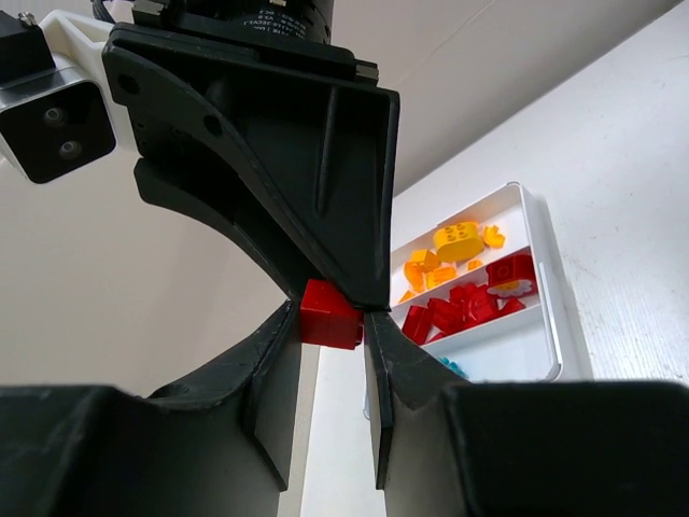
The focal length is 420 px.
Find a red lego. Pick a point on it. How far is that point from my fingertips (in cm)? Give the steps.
Where the fingertips would meet: at (331, 310), depth ≈ 14.9 cm
Red lego: at (417, 325), depth ≈ 57.7 cm
Forward = object depth − fingertip depth = 57.7 − 14.9 = 42.8 cm
Right of the fingertips ≈ 10.1 cm
Down from the fingertips ≈ 6.8 cm
Straight-line distance = √(forward² + right² + down²) = √(42.8² + 10.1² + 6.8²) = 44.5 cm
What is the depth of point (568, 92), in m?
0.600
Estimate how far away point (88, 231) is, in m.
0.575
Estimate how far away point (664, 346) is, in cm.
36.8
